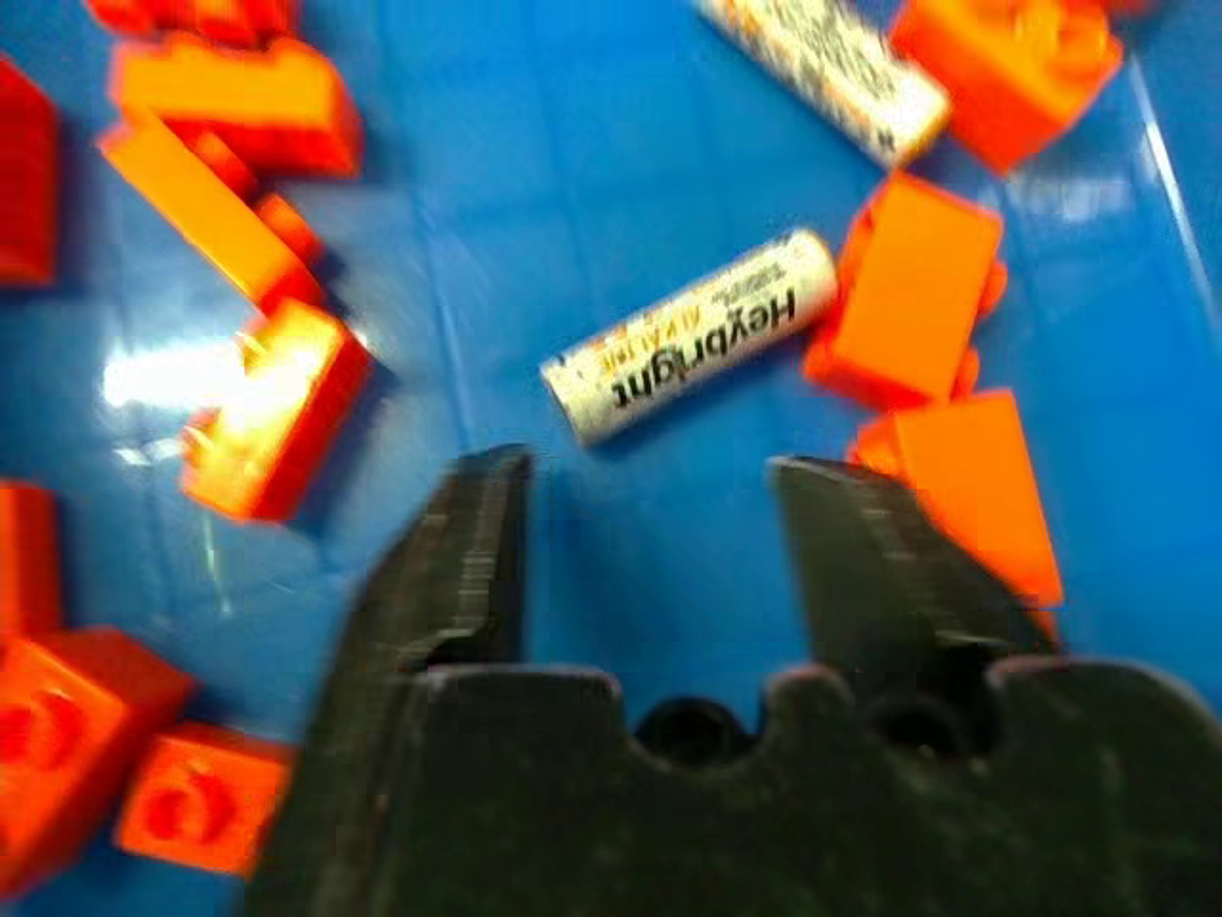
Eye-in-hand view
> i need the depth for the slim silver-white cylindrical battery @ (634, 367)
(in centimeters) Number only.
10.9
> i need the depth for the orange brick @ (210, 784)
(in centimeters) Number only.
9.6
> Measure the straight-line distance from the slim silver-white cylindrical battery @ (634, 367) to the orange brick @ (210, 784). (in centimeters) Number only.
7.9
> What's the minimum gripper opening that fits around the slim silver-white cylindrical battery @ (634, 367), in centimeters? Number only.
1.3
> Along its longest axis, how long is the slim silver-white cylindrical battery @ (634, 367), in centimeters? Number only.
4.7
